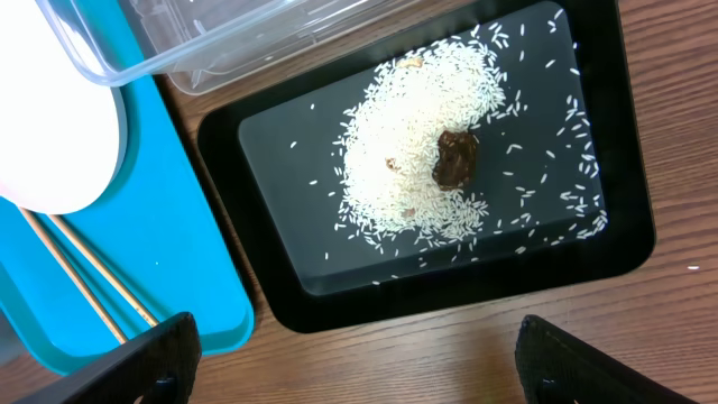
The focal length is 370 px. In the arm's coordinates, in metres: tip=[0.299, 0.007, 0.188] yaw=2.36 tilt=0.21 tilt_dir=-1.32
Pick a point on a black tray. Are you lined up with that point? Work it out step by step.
Black tray: at (325, 296)
Where the gripper would land: (403, 168)
Offset right in the picture ≈ -0.063 m
Offset up in the picture ≈ -0.120 m
Picture right, in the arm's axes = (cos(yaw), sin(yaw)) = (cos(2.36), sin(2.36)) = (-0.710, 0.704)
Picture up, in the arm's axes = (-sin(yaw), cos(yaw)) = (-0.704, -0.710)
Move = offset right × picture right + offset up × picture up = -0.063 × (-0.710, 0.704) + (-0.120) × (-0.704, -0.710) = (0.129, 0.041) m
Goal = tip + move = (0.299, 0.007) + (0.129, 0.041) = (0.428, 0.048) m
Distance to move = √(0.129² + 0.041²) = 0.135 m
Lined up (within 0.02 m)? 0.135 ≥ 0.02, so no
